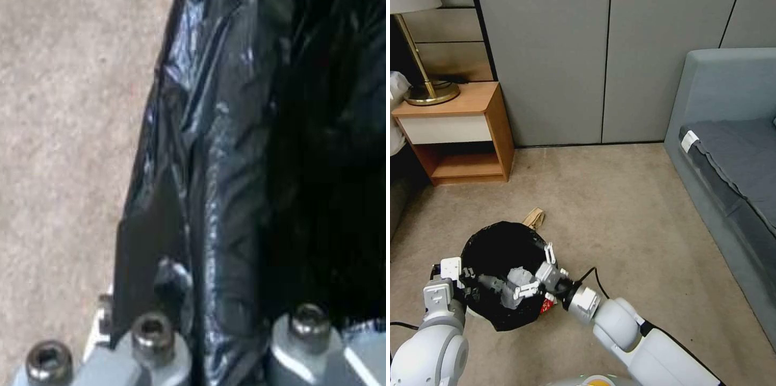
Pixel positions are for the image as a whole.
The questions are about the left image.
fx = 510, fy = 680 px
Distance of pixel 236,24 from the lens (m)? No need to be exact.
About 0.13 meters.
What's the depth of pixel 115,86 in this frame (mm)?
About 561 millimeters.
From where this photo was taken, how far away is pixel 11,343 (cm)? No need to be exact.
About 43 centimeters.
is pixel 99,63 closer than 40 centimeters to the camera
No.
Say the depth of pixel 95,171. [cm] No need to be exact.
About 51 centimeters.
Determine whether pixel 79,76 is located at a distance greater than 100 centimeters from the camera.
No.
